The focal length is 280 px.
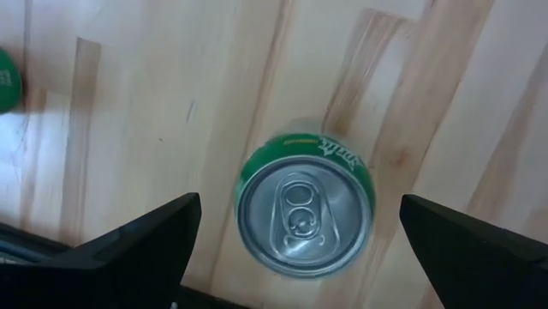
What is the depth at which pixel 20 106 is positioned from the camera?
24.8 cm

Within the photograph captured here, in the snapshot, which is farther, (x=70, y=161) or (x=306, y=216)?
(x=70, y=161)

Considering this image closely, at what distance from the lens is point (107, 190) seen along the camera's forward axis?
0.843 feet

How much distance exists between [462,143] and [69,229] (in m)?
0.36

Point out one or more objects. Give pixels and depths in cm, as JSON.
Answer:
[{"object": "green can", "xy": [305, 202], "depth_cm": 10.9}]

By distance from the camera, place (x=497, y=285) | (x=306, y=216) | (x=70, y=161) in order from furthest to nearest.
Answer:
(x=70, y=161), (x=306, y=216), (x=497, y=285)

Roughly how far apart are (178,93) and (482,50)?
0.761 feet

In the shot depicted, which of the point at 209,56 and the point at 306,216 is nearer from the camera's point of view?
the point at 306,216

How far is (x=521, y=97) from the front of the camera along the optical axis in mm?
199

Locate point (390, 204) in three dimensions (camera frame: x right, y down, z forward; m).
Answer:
(0.094, 0.039, 0.228)

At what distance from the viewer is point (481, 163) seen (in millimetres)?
212

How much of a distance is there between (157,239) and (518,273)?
0.286ft

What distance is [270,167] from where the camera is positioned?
0.11 metres

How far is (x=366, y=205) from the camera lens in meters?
0.11

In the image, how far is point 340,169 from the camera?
106mm

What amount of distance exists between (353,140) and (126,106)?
0.633 feet

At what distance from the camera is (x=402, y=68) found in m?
0.20

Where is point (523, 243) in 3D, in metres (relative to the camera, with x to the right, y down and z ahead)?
(0.060, 0.021, 0.066)
